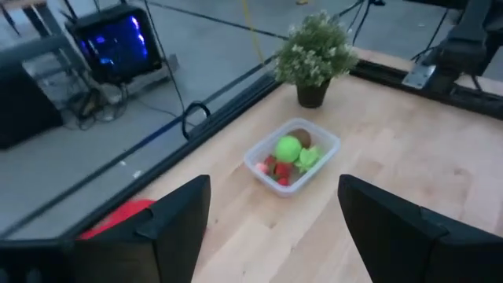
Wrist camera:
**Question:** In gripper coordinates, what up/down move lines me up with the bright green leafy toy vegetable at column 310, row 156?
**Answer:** Go 5.2 inches down.

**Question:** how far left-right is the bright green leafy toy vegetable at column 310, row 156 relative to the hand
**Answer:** Approximately 3.8 inches right.

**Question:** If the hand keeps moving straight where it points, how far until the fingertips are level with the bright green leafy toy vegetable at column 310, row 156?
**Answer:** Around 13.8 inches to go.

